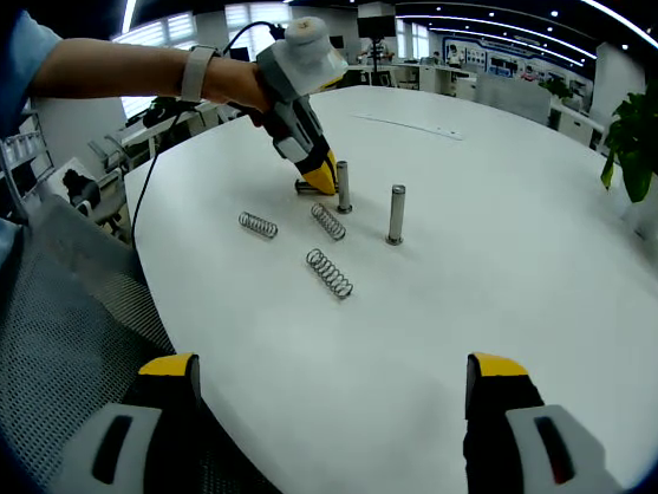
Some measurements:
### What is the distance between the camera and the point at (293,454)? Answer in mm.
113 mm

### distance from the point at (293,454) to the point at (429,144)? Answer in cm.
49.5 cm

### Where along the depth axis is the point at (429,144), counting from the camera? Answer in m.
0.423 m

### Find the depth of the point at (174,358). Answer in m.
0.089 m

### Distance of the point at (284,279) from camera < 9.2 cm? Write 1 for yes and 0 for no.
0

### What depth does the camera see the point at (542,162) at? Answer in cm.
36.5 cm

